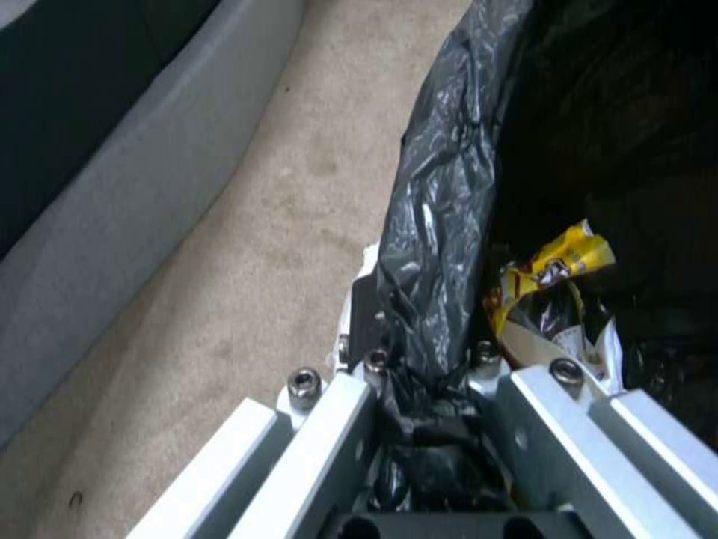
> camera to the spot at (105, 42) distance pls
About 444 mm
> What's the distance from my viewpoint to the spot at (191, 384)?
About 513 mm
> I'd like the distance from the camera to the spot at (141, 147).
About 516 mm
